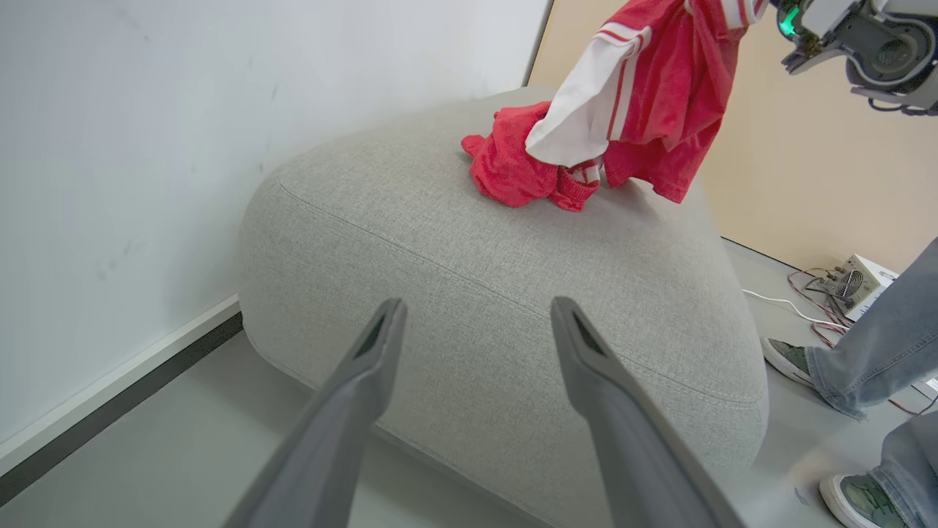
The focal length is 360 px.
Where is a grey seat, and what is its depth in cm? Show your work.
Position in the image: (440, 221)
Edge pixels: (293, 158), (762, 437)
Size in the image = sqrt((762 - 293)**2 + (437 - 158)**2) = 546 px
True size ~ 48.6 cm
Distance = focal length * true size / size in the image = 360 * 48.6 / 546 = 32.0 cm
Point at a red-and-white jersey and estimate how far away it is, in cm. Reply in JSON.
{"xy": [645, 89], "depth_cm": 30.9}
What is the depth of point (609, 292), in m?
0.300
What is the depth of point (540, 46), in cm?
128.0
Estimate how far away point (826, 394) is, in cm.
74.9
